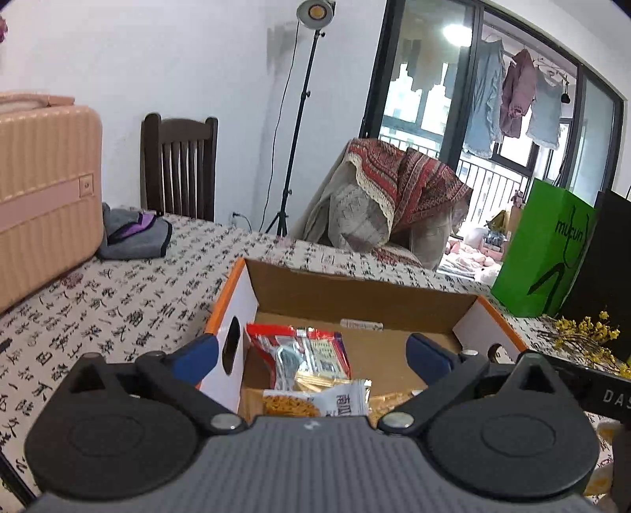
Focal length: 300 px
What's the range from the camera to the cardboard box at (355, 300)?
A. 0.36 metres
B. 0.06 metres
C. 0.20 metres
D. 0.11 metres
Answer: A.
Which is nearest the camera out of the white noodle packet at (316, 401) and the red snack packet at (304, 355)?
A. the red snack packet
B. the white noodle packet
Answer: B.
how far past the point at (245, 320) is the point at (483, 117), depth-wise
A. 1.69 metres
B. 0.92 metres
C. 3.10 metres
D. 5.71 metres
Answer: A.
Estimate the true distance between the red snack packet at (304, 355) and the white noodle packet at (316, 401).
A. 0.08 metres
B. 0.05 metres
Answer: A.
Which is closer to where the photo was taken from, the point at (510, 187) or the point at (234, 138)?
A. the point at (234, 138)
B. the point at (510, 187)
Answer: A.
